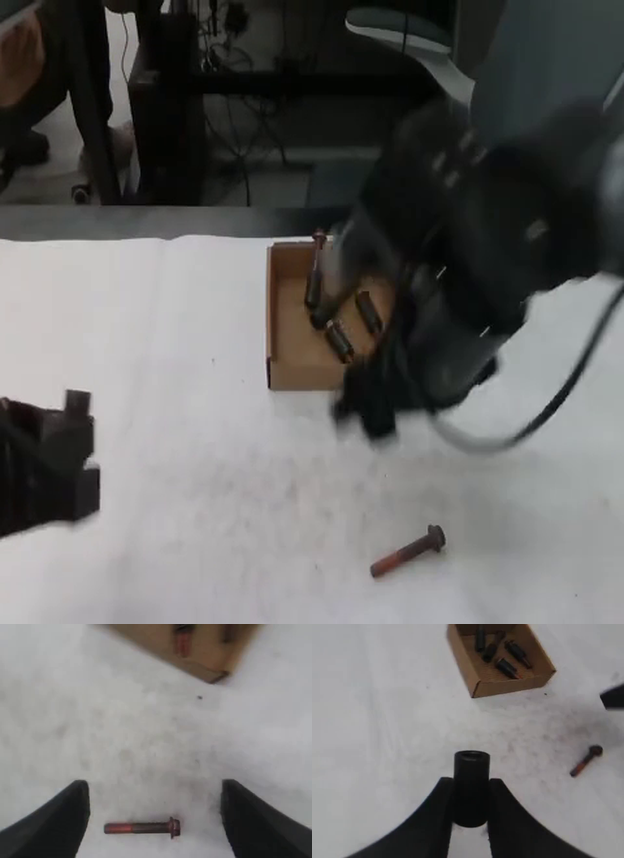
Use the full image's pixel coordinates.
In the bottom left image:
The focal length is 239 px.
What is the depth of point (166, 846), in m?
0.249
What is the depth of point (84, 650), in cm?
24.9
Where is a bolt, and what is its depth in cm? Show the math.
Pixel: (142, 826)
Edge pixels: (104, 827), (179, 827)
Size in pixels = 179 - 104 = 75 px
Real size ≈ 7.7 cm
Distance from the camera = focal length * real size / size in pixels = 239 * 7.7 / 75 = 24.5 cm
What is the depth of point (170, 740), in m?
0.254
